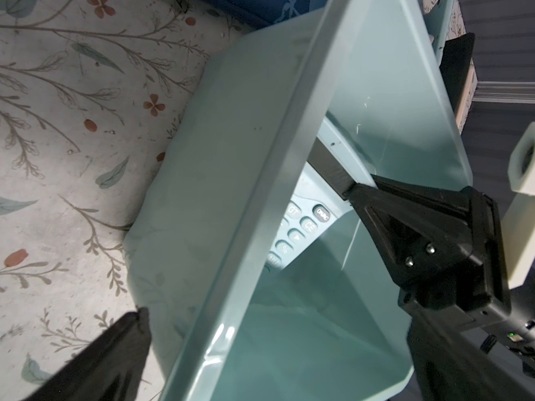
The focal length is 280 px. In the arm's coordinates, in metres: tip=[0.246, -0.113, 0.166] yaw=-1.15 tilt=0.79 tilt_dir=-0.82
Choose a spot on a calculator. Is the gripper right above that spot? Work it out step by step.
Calculator: at (315, 208)
Where the gripper would land: (130, 204)
Error right in the picture ≈ 0.119 m
Error up in the picture ≈ -0.014 m
Picture right, in the arm's axes = (cos(yaw), sin(yaw)) = (cos(-1.15), sin(-1.15)) = (0.408, -0.913)
Picture up, in the arm's axes = (-sin(yaw), cos(yaw)) = (0.913, 0.408)
Move = error right * picture right + error up * picture up = 0.119 * (0.408, -0.913) + (-0.014) * (0.913, 0.408) = (0.036, -0.114) m
Goal = tip + move = (0.246, -0.113) + (0.036, -0.114) = (0.282, -0.227) m
Length of the move = sqrt(0.036^2 + (-0.114)^2) = 0.120 m
Lined up (within 0.02 m)? 0.120 >= 0.02, so no
